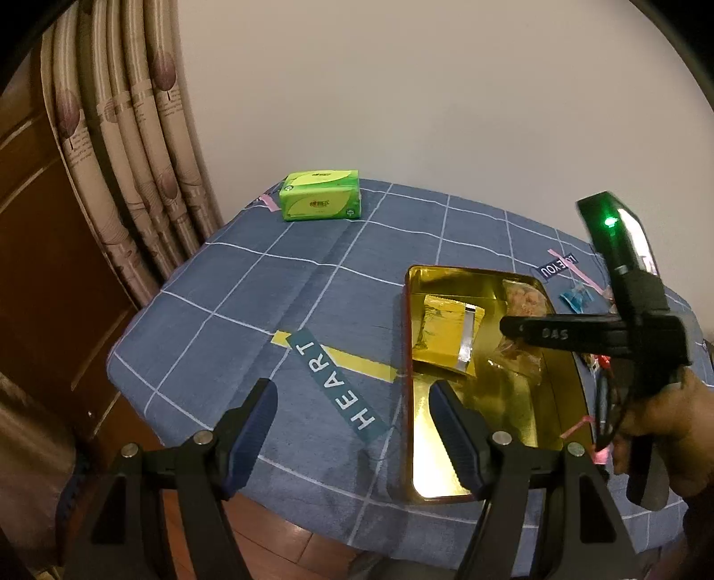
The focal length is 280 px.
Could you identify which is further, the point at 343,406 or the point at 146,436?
the point at 146,436

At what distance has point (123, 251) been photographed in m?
0.541

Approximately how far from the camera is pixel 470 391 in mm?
244

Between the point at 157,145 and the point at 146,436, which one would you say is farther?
the point at 146,436

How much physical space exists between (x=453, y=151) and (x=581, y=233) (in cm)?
33.7

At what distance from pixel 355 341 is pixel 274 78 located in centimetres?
60.5

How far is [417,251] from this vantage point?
0.389 metres

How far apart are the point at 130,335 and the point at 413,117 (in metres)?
0.613

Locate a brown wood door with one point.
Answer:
[48,285]

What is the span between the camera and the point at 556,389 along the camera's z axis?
9.00 inches

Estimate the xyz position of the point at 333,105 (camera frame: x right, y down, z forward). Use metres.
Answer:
(-0.040, -0.430, 0.463)

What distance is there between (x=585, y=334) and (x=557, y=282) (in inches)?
12.16

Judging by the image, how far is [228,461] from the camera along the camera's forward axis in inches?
2.49

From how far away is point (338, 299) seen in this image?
0.328m

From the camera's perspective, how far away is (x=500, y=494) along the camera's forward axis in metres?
0.049

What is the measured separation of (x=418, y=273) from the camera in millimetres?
300

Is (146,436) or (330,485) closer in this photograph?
(330,485)

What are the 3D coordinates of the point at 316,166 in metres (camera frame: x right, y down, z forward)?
(-0.085, -0.340, 0.591)
